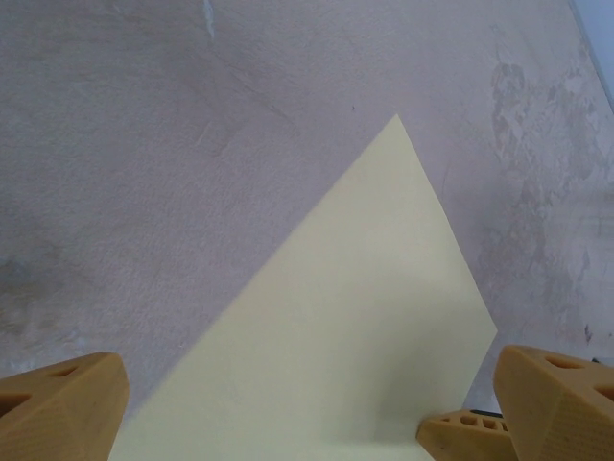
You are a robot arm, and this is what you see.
<question>How far back from the lens is the spot at (x=565, y=422)?
[1] 0.16 metres [2] 0.07 metres [3] 0.11 metres</question>
<answer>[2] 0.07 metres</answer>
<question>For this image, determine the depth of the spot at (x=353, y=242).
[1] 0.12 metres [2] 0.19 metres [3] 0.08 metres [4] 0.28 metres</question>
<answer>[2] 0.19 metres</answer>
<question>Estimate the camera's range to the spot at (x=304, y=303).
[1] 0.17 metres [2] 0.09 metres</question>
<answer>[1] 0.17 metres</answer>
